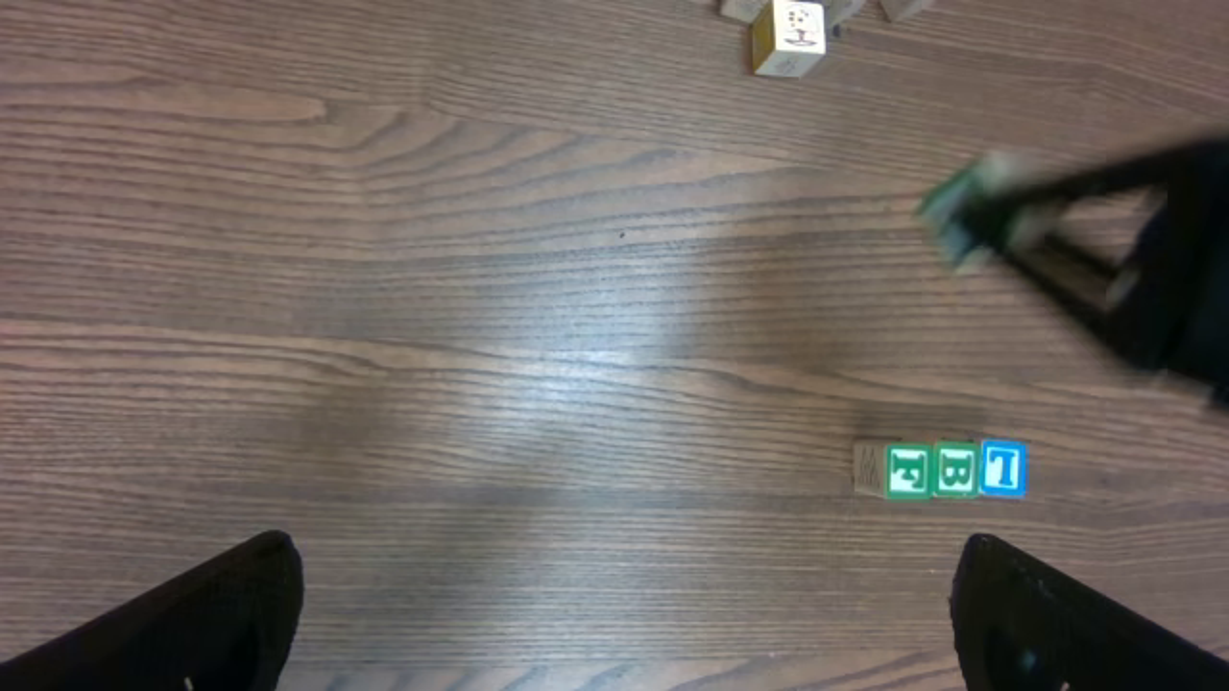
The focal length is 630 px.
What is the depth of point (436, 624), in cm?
31.0
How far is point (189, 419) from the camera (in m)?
0.29
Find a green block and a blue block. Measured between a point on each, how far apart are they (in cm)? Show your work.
Green block: at (907, 473), depth ≈ 33.7 cm
Blue block: at (1005, 453), depth ≈ 34.0 cm
Offset in the image plane ≈ 5.7 cm
Depth offset = 34.0 - 33.7 = 0.3 cm
Straight-line distance = √(offset in the image plane² + depth offset²) = √(5.7² + 0.3²) = 5.7 cm
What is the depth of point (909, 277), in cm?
38.1
